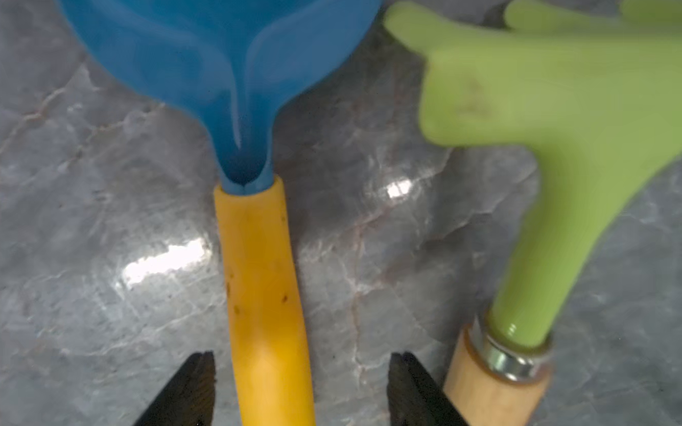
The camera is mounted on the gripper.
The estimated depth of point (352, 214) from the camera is 10.6 centimeters.
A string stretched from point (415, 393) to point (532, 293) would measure 3.5 centimeters.
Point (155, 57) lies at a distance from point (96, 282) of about 7.2 centimeters.
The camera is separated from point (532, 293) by 9.0 centimeters.
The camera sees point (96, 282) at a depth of 10.2 centimeters.
